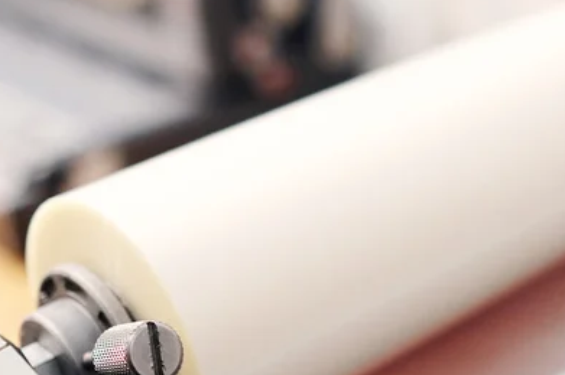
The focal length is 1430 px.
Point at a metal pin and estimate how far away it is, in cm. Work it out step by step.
Location: (136, 354)
Edges: (84, 359), (182, 349)
Size in pixels = sqrt((182 - 84)^2 + (359 - 349)^2) = 99 px
True size: about 3.0 cm
Distance from the camera = focal length * true size / size in pixels = 1430 * 3.0 / 99 = 43.3 cm
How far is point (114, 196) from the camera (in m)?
0.481
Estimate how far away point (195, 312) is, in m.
0.466
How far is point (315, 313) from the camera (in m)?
0.492
